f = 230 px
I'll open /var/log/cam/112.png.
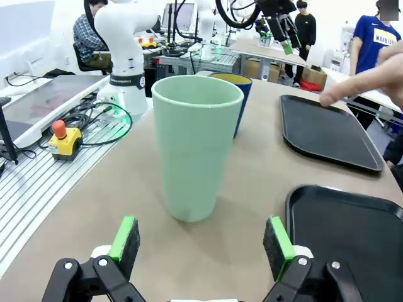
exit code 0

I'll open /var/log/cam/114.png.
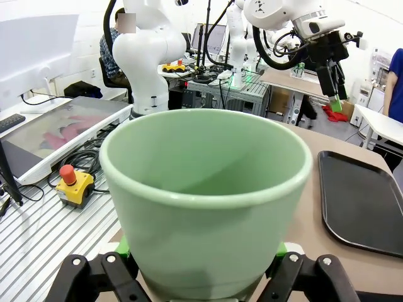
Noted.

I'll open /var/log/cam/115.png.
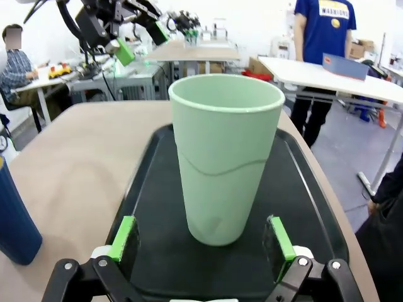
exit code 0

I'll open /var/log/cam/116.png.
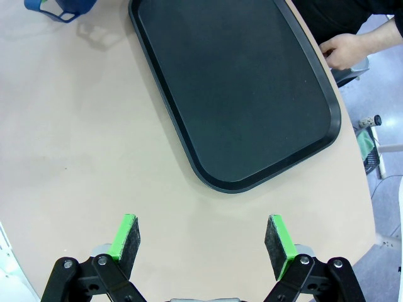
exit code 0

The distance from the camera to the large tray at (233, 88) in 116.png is 30.4 cm.
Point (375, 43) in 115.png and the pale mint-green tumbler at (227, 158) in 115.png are 493.4 cm apart.
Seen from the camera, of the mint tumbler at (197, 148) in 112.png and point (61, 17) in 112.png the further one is point (61, 17) in 112.png.
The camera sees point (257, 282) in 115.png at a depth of 19.3 cm.
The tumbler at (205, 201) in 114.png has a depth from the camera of 5.6 cm.
